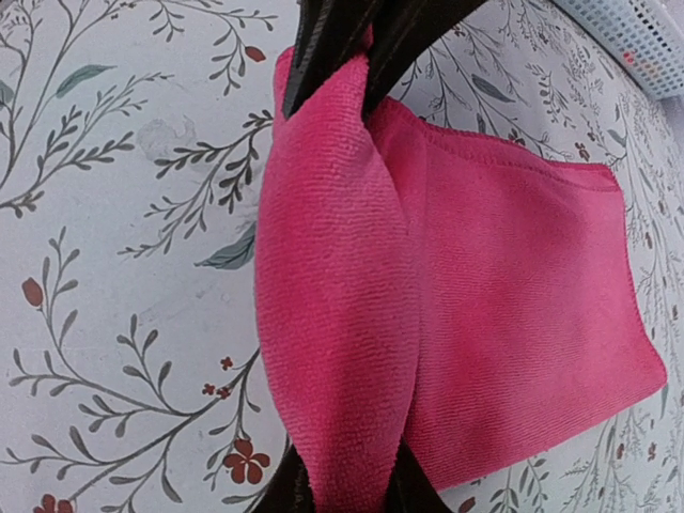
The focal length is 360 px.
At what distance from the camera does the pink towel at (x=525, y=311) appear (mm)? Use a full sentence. Along the camera's viewing axis, the pink towel at (x=525, y=311) is 137 millimetres out.
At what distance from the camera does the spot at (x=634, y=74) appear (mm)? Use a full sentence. Along the camera's viewing axis, the spot at (x=634, y=74) is 332 millimetres out.
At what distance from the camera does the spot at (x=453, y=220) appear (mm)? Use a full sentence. Along the camera's viewing axis, the spot at (x=453, y=220) is 138 millimetres out.
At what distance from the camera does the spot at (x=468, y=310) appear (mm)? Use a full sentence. Along the camera's viewing axis, the spot at (x=468, y=310) is 128 millimetres out.
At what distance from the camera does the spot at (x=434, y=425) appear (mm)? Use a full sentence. Along the camera's viewing axis, the spot at (x=434, y=425) is 109 millimetres out.
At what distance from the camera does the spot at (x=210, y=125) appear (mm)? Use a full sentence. Along the camera's viewing axis, the spot at (x=210, y=125) is 128 millimetres out.
